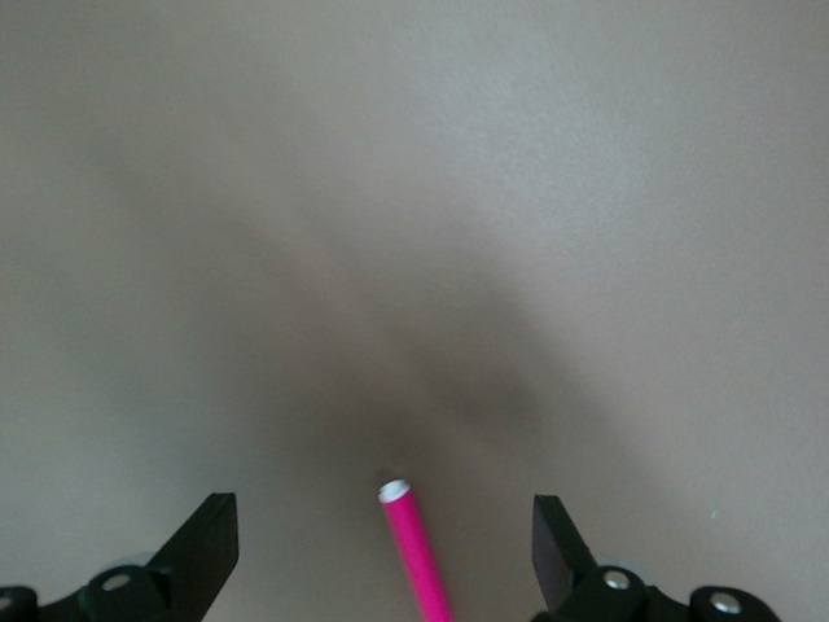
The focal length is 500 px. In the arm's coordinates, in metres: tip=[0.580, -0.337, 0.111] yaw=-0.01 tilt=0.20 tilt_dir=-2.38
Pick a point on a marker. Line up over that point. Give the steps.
Marker: at (415, 551)
Spot straight below the gripper: (429, 381)
Error right in the picture ≈ -0.008 m
Error up in the picture ≈ -0.099 m
Picture right, in the arm's axes = (cos(yaw), sin(yaw)) = (cos(-0.01), sin(-0.01)) = (1.000, -0.010)
Picture up, in the arm's axes = (-sin(yaw), cos(yaw)) = (0.010, 1.000)
Move = error right × picture right + error up × picture up = -0.008 × (1.000, -0.010) + (-0.099) × (0.010, 1.000) = (-0.009, -0.099) m
Goal = tip + move = (0.580, -0.337) + (-0.009, -0.099) = (0.571, -0.436) m
Length of the move = √((-0.009)² + (-0.099)²) = 0.099 m
Lined up before the move (within 0.02 m)? 0.099 ≥ 0.02, so no
